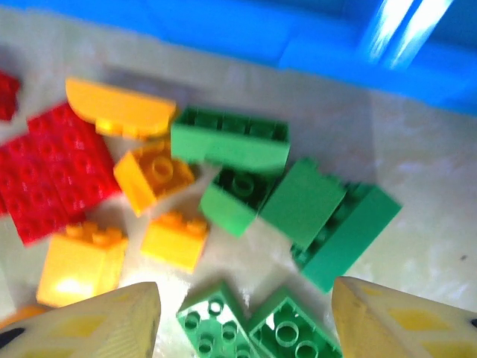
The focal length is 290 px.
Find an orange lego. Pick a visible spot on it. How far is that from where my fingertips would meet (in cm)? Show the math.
Where the fingertips would meet: pixel (246, 293), depth ≈ 9.3 cm
Orange lego: pixel (85, 257), depth ≈ 15.9 cm
Forward = object depth - fingertip depth = 15.9 - 9.3 = 6.6 cm
Right of the fingertips ≈ -8.8 cm
Down from the fingertips ≈ 0.7 cm
Distance = √(forward² + right² + down²) = √(6.6² + (-8.8)² + 0.7²) = 11.0 cm
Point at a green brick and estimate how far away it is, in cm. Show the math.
Pixel: (246, 143)
Opposite edges: (170, 131), (288, 150)
Span in pixels = √((288 - 170)² + (150 - 131)²) = 120 px
True span ≈ 6.3 cm
Distance from the camera = focal length × true span / span in pixels = 290 × 6.3 / 120 = 15.2 cm
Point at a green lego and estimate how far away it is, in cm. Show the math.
Pixel: (211, 318)
Opposite edges: (190, 341), (243, 318)
Span in pixels = √((243 - 190)² + (341 - 318)²) = 58 px
True span ≈ 3.4 cm
Distance from the camera = focal length × true span / span in pixels = 290 × 3.4 / 58 = 17.0 cm
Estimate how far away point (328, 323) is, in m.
0.19
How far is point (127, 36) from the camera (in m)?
0.19
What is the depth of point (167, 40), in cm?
16.6
